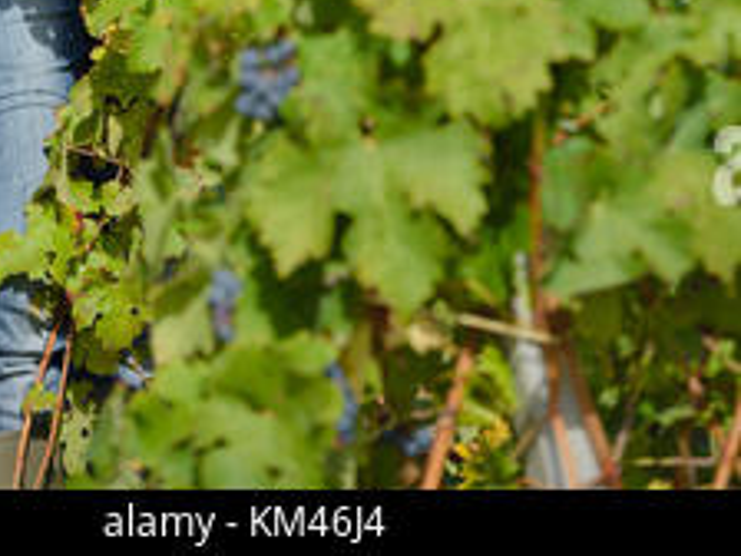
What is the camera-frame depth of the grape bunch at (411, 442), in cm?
626.0
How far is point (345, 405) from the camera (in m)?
6.112
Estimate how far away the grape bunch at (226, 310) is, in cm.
611.3
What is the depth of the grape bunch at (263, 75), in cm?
609.9
